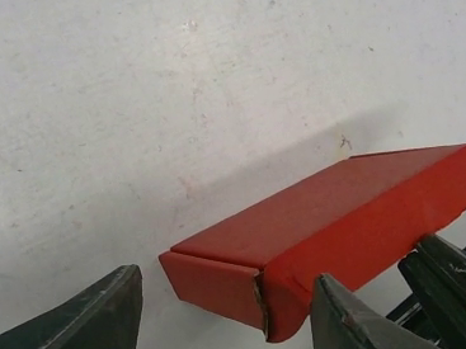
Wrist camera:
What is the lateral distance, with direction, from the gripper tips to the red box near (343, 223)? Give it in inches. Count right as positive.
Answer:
1.6
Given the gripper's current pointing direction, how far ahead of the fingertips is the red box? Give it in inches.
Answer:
1.1
